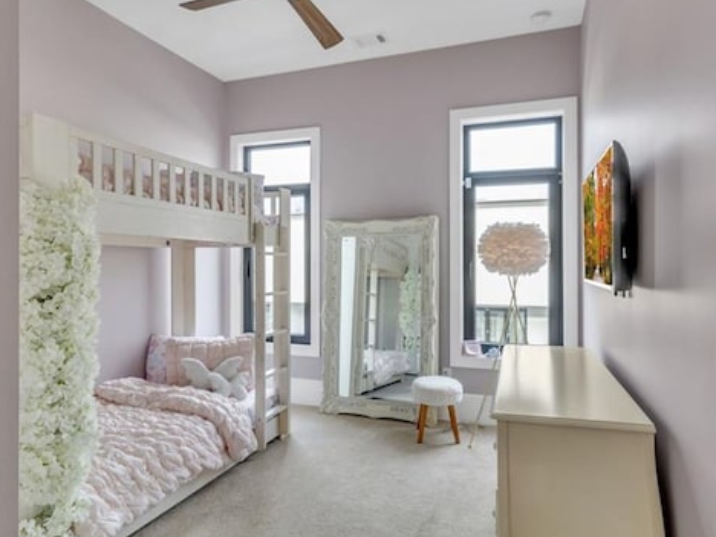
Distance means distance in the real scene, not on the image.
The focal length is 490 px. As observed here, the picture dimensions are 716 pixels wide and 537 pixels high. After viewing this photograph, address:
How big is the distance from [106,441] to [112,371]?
1.18 metres

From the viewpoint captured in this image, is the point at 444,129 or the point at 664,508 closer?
the point at 664,508

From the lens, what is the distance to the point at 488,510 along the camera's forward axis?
2507 mm

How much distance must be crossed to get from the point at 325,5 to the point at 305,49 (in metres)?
0.70

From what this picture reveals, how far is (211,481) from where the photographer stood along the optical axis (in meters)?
2.82

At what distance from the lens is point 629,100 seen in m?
1.82

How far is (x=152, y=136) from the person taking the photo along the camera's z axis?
12.8 feet

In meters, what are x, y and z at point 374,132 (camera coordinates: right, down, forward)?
(0.14, -1.17, 4.19)

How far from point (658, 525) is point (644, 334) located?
57cm

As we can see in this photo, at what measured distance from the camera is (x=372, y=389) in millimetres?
4122

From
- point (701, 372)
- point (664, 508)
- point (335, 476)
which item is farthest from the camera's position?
point (335, 476)

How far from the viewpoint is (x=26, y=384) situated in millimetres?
1521

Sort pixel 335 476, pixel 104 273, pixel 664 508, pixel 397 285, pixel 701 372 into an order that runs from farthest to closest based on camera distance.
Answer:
1. pixel 397 285
2. pixel 104 273
3. pixel 335 476
4. pixel 664 508
5. pixel 701 372

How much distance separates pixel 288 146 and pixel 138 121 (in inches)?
52.7

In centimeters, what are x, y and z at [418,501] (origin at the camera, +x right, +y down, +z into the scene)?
(32, 124, 261)

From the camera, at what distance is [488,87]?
12.7 ft

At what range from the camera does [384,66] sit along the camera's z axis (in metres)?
4.14

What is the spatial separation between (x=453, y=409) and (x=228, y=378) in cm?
164

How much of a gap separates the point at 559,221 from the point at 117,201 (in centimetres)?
307

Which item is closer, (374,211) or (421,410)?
(421,410)

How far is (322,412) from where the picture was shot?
4.16 meters

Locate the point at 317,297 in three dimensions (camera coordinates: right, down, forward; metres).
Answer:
(-0.37, 0.26, 4.40)

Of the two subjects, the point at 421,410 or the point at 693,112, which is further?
the point at 421,410
